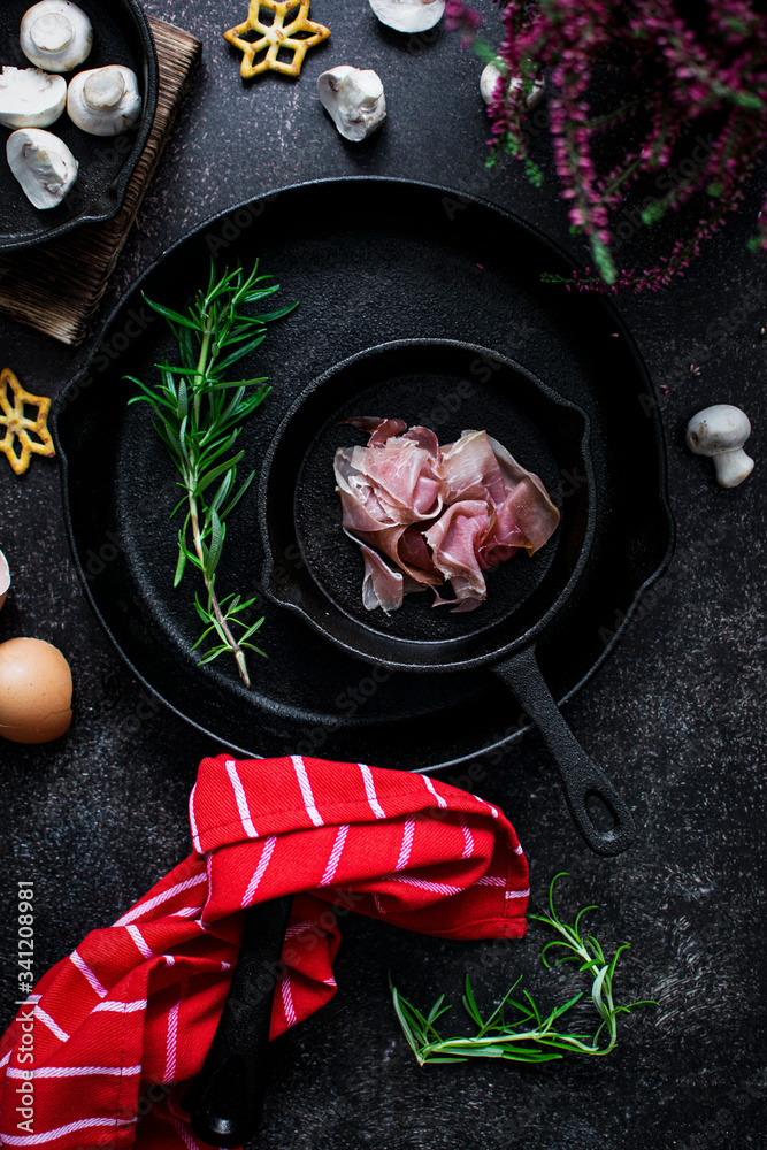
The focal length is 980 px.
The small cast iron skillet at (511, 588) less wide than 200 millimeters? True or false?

True

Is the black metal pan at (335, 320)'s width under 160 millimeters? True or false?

False

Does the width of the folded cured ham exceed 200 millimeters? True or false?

False

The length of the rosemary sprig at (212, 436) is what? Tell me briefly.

Roughly 171 millimeters at its longest.

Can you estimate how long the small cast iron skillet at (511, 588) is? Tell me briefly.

close to 249 millimeters

